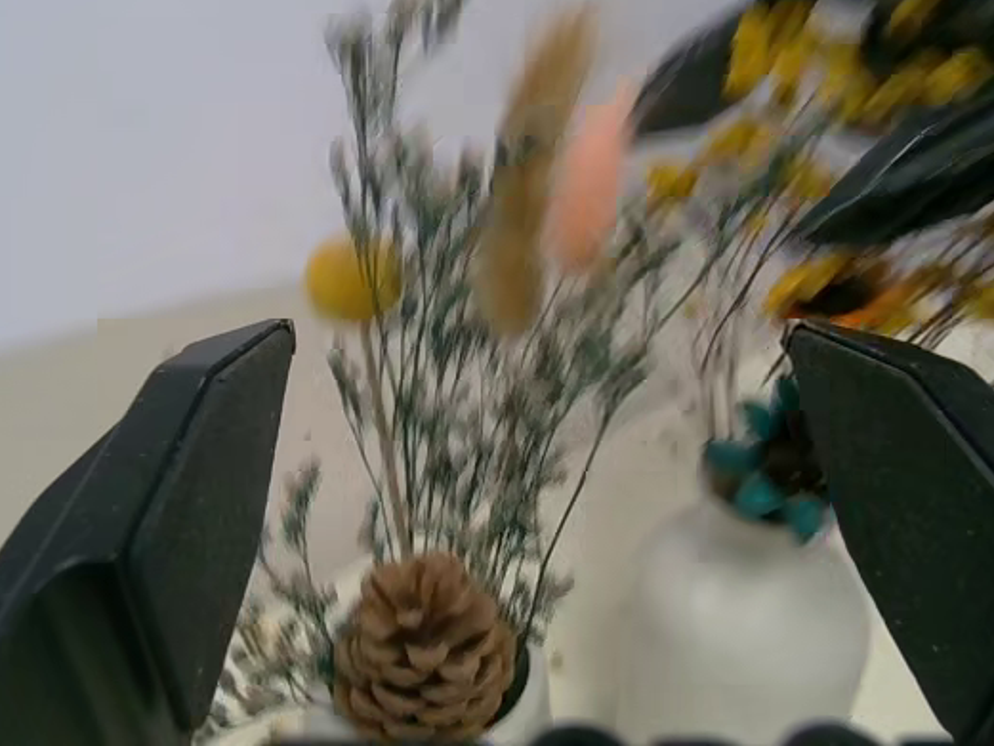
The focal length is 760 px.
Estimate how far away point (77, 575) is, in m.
0.06
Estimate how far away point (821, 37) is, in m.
0.19
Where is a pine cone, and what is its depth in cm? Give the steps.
Position in the image: (422, 653)
Edge pixels: (349, 615), (504, 692)
Apparent span = sqrt((504 - 349)**2 + (692 - 615)**2) = 173 px
Actual span ~ 4.5 cm
Distance from the camera = focal length * actual span / apparent span = 760 * 4.5 / 173 = 19.8 cm
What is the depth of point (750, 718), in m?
0.23
